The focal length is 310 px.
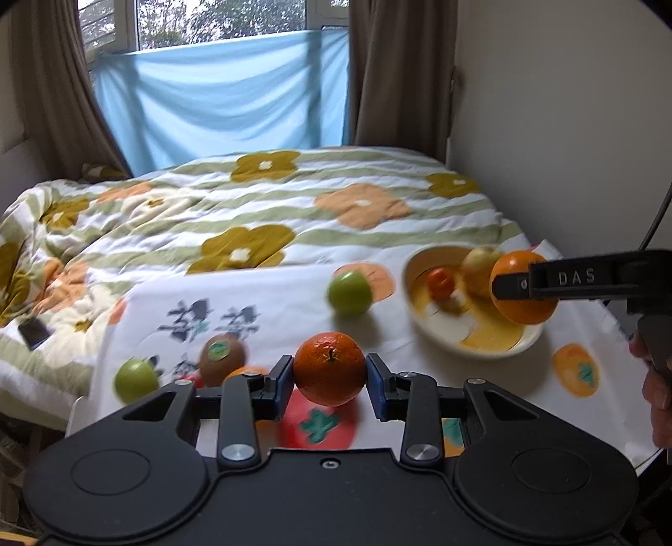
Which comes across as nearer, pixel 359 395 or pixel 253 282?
pixel 359 395

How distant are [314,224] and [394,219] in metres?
0.238

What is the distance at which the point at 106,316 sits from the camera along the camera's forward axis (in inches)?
24.03

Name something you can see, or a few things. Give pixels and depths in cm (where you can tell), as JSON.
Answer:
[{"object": "phone", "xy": [35, 332]}, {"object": "kiwi", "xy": [221, 357], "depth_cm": 28.9}, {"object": "flowered quilt", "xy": [261, 209], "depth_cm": 91.9}]

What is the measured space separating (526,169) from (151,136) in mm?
1742

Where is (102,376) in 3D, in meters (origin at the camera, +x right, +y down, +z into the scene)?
(-0.271, 0.101, 0.289)

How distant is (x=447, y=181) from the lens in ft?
3.552

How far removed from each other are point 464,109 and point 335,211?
0.929 m

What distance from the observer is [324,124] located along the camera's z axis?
1497 mm

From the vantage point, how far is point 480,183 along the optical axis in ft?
4.099

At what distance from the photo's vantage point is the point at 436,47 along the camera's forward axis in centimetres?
110.2

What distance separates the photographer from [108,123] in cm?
113.3

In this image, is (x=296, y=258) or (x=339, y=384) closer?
(x=339, y=384)

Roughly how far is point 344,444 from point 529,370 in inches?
9.36

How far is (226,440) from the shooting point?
0.066 metres

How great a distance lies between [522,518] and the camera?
36 mm

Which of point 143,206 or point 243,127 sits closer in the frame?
point 143,206

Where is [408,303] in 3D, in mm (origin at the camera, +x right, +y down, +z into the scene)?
(87, 14, 347)
